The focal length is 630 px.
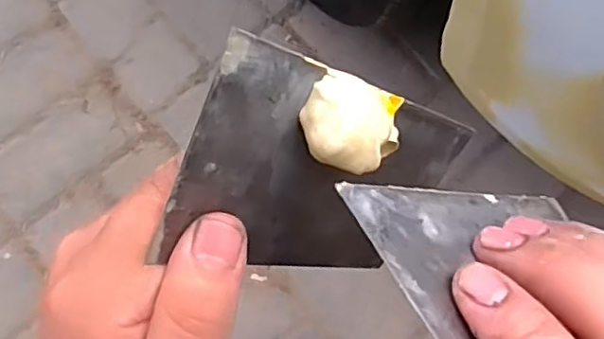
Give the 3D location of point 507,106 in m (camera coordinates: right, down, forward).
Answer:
(0.156, -0.048, 0.480)

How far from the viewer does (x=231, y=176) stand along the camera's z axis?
0.189 meters

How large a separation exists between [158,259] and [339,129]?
6.6 centimetres

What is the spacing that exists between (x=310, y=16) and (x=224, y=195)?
0.642 meters

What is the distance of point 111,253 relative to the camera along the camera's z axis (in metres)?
0.184

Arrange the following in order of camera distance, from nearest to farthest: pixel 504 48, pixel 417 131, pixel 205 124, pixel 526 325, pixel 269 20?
pixel 526 325, pixel 205 124, pixel 417 131, pixel 504 48, pixel 269 20

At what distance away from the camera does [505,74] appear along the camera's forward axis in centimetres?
44.7

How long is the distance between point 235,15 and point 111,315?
2.107 ft

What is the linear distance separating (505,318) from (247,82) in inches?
3.49

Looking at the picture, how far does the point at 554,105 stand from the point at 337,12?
26.9 cm

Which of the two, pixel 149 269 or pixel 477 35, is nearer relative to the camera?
pixel 149 269

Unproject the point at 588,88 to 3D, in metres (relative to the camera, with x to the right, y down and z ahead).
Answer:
(0.172, -0.049, 0.380)

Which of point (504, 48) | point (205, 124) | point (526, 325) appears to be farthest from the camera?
point (504, 48)

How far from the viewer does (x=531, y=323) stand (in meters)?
0.149

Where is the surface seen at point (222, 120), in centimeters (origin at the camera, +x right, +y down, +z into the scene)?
(-2.2, -1.3, 17.3)

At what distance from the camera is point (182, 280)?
18.3cm

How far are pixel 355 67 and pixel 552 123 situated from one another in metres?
0.363

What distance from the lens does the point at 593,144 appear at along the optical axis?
43.2 centimetres

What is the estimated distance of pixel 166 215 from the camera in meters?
0.181

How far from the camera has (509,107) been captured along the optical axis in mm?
478

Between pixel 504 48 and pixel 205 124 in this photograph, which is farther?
pixel 504 48

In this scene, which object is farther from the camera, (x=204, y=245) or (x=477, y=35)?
(x=477, y=35)

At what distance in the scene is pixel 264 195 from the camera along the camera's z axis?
0.204 metres
